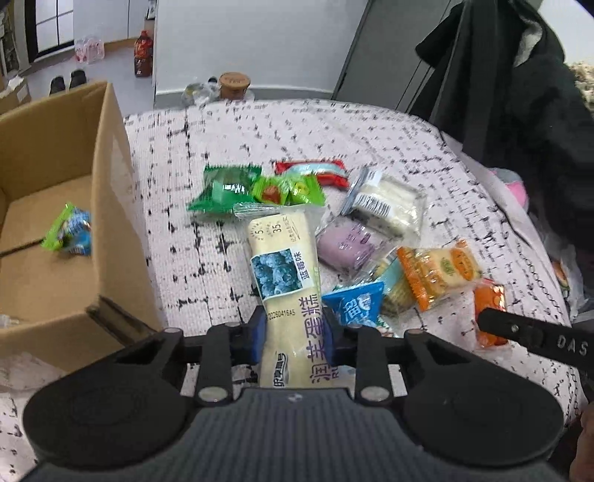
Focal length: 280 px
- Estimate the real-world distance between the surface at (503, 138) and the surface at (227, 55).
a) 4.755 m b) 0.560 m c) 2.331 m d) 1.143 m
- d
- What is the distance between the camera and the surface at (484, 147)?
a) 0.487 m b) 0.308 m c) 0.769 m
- b
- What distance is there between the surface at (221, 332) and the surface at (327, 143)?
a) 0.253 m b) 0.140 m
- a
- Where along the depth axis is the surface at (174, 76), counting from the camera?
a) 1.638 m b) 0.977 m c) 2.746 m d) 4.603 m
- b
